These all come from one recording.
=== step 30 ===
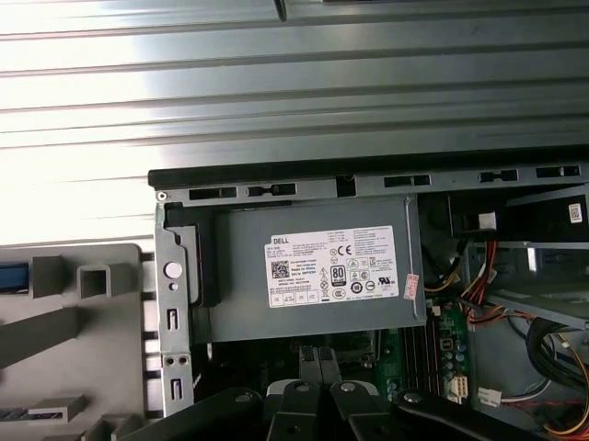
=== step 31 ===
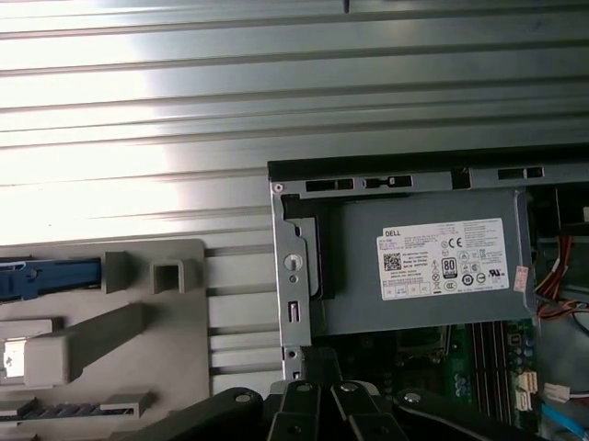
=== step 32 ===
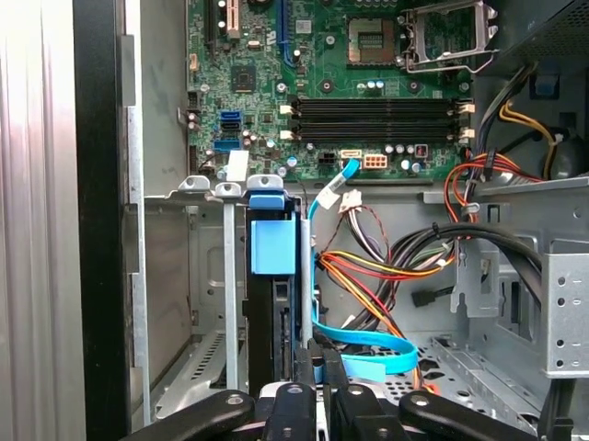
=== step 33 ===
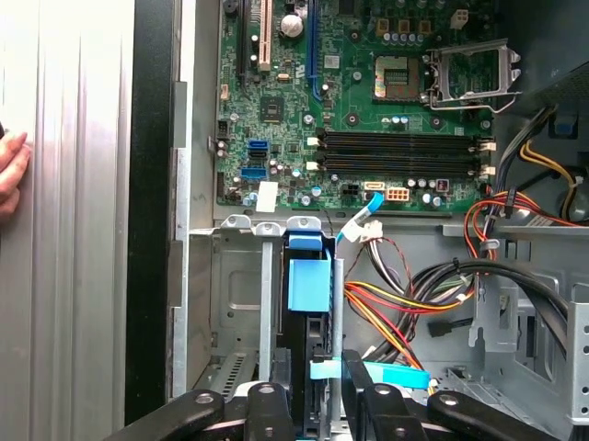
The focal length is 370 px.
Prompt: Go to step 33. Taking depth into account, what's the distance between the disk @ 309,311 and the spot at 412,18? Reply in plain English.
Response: My estimate is 28.3cm.

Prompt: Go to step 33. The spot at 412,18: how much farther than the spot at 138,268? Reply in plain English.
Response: Roughly 15.3cm farther from the camera.

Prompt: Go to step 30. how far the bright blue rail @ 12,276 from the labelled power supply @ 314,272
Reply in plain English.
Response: About 27.0cm, straight-line.

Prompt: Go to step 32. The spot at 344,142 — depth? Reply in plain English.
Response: Its depth is about 31.0cm.

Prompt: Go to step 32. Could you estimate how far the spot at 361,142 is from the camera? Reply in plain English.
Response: Approximately 31.0cm.

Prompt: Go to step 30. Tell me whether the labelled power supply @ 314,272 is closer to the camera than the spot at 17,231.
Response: Yep.

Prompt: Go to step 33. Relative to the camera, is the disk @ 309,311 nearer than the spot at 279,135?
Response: Yep.

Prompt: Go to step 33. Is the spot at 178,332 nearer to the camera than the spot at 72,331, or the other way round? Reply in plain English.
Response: It's the spot at 178,332.

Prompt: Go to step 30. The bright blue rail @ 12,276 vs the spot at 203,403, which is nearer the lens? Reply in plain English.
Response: Closer: the spot at 203,403

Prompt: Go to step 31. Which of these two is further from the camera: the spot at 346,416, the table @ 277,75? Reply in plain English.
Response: I think the table @ 277,75.

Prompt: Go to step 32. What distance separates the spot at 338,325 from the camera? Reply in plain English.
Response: The camera is 33.3cm from the spot at 338,325.

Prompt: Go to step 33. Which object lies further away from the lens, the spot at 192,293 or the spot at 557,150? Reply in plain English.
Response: That's the spot at 557,150.

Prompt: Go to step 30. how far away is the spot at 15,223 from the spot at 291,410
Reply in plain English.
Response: That's roughly 39.5cm.

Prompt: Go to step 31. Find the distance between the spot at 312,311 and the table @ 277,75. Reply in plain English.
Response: ~26.9cm

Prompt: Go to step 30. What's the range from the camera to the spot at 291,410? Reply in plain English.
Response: Around 9.7cm.

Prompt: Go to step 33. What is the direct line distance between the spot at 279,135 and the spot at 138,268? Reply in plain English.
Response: Best guess: 19.4cm.

